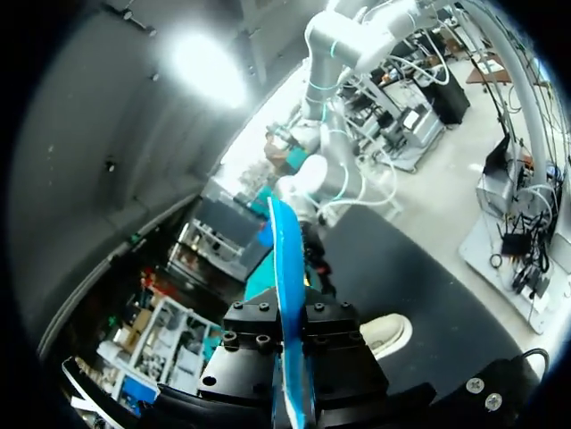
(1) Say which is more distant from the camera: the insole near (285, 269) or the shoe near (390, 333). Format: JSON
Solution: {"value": "shoe"}
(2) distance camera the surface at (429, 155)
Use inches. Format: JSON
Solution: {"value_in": 57.0}
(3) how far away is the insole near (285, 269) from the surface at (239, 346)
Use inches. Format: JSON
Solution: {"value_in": 1.7}
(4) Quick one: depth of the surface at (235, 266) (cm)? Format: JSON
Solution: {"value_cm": 404.9}
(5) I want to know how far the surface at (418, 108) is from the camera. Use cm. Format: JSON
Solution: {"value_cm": 137.0}
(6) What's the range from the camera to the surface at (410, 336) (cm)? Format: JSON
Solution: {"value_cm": 27.9}
